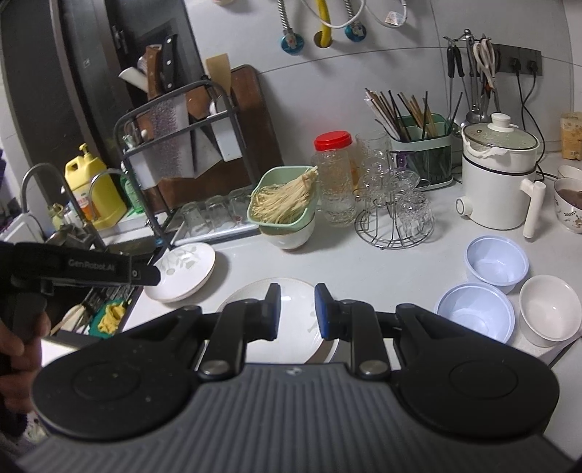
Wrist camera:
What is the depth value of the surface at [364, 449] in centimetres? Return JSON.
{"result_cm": 3.3}
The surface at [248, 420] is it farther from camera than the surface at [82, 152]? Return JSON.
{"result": false}
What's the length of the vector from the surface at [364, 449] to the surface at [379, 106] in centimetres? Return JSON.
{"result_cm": 58.5}
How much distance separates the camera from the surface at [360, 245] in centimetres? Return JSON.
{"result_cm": 51.5}
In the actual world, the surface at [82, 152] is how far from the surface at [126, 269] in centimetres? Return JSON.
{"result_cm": 101.3}
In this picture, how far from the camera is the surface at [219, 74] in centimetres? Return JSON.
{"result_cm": 48.3}
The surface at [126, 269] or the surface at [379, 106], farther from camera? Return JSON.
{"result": "surface at [379, 106]"}
